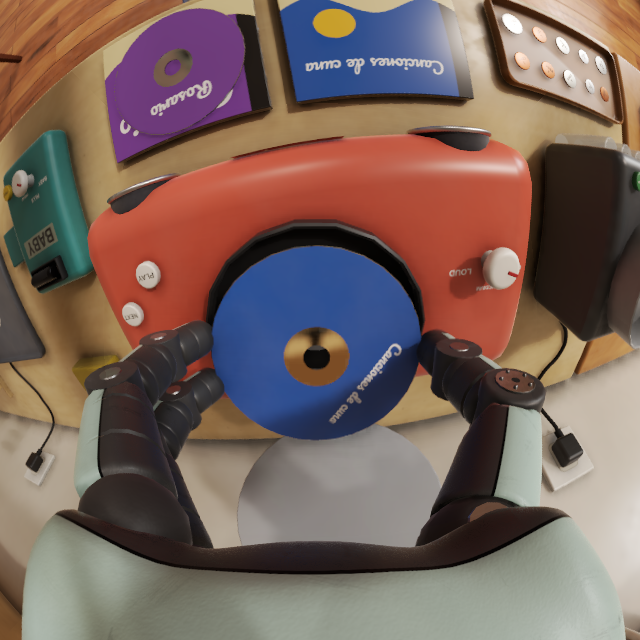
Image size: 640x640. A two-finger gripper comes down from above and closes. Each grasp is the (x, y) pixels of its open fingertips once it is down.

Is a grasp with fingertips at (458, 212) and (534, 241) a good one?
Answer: No

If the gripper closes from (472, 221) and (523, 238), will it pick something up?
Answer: No

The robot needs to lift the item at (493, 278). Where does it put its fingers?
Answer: [[472, 292], [508, 229]]

